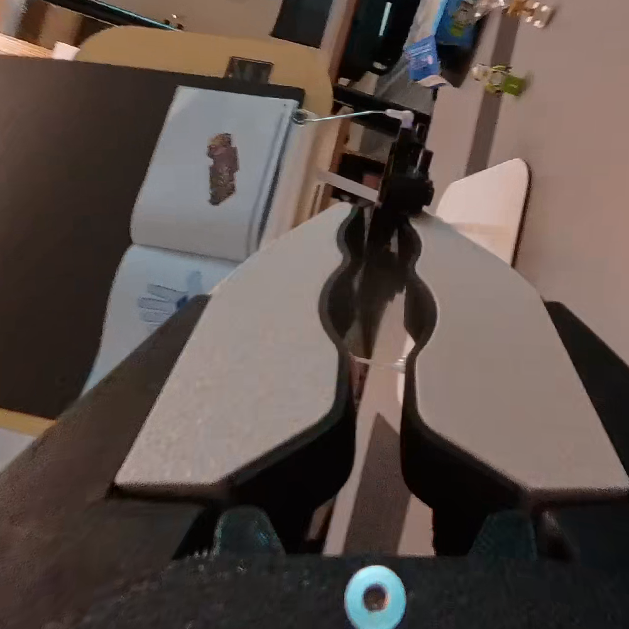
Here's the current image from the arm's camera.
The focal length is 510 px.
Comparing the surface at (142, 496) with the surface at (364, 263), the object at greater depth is the surface at (364, 263).
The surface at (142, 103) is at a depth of 426 mm.
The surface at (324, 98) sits 398 mm from the camera.
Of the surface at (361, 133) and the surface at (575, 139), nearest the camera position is the surface at (575, 139).
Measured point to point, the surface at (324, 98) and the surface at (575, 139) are 200 mm apart.
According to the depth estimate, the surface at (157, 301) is 393 mm from the camera.
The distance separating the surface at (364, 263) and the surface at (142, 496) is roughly 75 mm.
